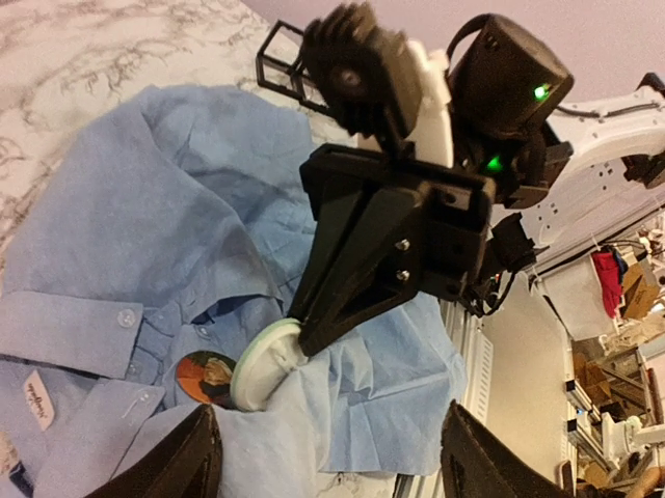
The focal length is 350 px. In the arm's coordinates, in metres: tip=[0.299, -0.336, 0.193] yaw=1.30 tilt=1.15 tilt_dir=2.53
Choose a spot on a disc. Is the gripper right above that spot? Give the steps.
Disc: at (262, 365)
Spot straight below the gripper: (283, 431)
Error right in the image: about -0.008 m
Error up in the image: about 0.024 m
Image right, in the arm's axes = (cos(yaw), sin(yaw)) = (cos(1.30), sin(1.30)) = (0.267, 0.964)
Image up, in the arm's axes = (-sin(yaw), cos(yaw)) = (-0.964, 0.267)
Move = error right * image right + error up * image up = -0.008 * (0.267, 0.964) + 0.024 * (-0.964, 0.267) = (-0.025, -0.001) m
New position = tip + move = (0.299, -0.336) + (-0.025, -0.001) = (0.274, -0.337) m
Distance to move = sqrt((-0.025)^2 + (-0.001)^2) = 0.025 m
Lined up (within 0.02 m)? 0.025 >= 0.02, so no
